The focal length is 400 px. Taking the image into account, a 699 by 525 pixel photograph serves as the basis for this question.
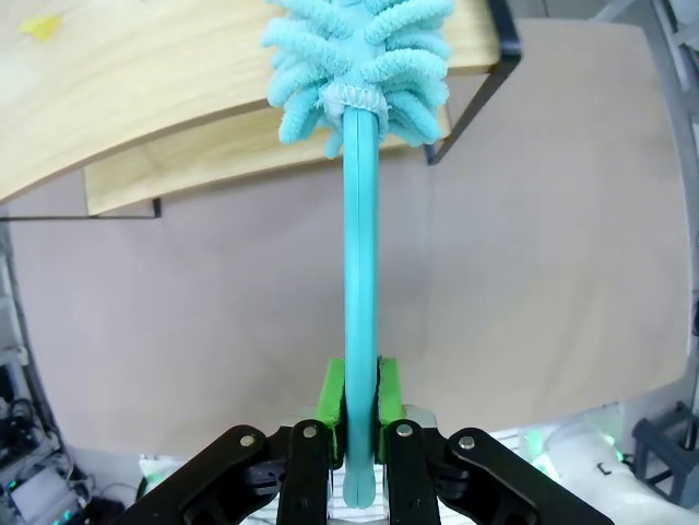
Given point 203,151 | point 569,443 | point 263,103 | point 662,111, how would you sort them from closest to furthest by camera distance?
point 263,103
point 203,151
point 662,111
point 569,443

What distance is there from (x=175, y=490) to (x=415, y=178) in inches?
18.72

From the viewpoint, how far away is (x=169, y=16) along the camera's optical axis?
172mm

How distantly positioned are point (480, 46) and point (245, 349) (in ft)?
1.64

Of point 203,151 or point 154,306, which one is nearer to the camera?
point 203,151

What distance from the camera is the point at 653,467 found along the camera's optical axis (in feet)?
4.25

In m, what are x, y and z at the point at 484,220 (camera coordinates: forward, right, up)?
(0.504, 0.172, 0.065)

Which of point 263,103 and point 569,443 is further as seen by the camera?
point 569,443

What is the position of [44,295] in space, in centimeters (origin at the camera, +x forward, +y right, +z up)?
(57.5, -57.6, -4.9)

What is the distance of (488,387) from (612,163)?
1.229ft

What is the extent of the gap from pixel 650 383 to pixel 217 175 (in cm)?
69.5

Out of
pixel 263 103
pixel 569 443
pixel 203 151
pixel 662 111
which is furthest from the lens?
pixel 569 443

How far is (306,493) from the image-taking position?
8.3 centimetres

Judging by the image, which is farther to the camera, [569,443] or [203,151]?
[569,443]

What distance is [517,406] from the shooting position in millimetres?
528

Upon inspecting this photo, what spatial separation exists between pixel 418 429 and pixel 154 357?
57.8 cm

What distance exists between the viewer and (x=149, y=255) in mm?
547

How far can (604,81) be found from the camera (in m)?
0.47

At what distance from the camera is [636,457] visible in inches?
53.51

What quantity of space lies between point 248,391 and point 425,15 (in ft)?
1.80

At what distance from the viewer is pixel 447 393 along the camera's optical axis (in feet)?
1.75

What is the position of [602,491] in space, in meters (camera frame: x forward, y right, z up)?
(0.475, 0.397, -0.355)

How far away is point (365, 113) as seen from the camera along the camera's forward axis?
0.12 meters
